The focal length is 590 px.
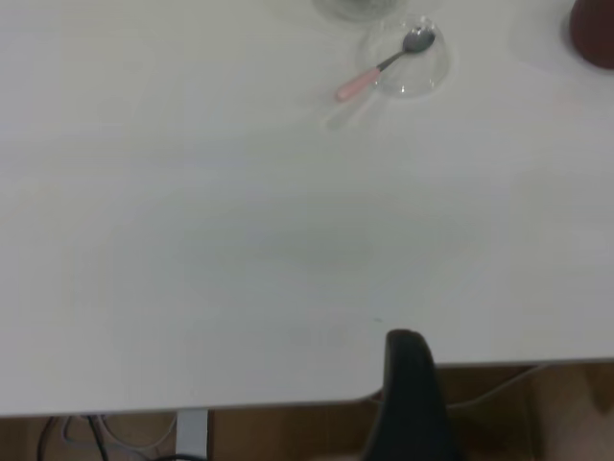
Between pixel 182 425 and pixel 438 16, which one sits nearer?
pixel 438 16

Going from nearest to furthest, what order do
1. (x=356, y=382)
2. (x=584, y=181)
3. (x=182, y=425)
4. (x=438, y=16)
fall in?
(x=356, y=382) → (x=584, y=181) → (x=438, y=16) → (x=182, y=425)

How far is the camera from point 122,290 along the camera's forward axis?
0.484 meters

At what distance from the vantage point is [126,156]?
53.3cm

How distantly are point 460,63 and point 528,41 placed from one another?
0.072 meters

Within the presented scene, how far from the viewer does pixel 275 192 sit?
518 mm

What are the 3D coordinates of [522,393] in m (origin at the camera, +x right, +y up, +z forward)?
(0.413, -0.309, 1.173)

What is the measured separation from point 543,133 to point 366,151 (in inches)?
6.32

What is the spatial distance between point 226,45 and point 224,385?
1.078ft

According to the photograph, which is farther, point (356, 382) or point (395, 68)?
point (395, 68)

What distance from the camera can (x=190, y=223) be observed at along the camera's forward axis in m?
0.507

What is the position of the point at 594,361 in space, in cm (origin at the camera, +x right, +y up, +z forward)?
(21.7, -9.6, 46.0)

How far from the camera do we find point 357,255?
1.620 feet

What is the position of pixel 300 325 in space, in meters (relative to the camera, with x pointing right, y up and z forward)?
(-0.010, -0.071, 0.471)

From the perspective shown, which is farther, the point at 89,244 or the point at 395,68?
the point at 395,68

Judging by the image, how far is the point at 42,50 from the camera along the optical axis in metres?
0.579

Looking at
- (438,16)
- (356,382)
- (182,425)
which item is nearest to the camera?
(356,382)

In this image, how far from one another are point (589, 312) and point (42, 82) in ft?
1.733

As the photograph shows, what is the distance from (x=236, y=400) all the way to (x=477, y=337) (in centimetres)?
19.4

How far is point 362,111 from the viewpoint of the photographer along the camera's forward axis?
0.549 meters

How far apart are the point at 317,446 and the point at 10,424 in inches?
24.44

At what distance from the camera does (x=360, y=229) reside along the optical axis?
503 mm

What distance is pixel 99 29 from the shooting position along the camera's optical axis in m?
0.589
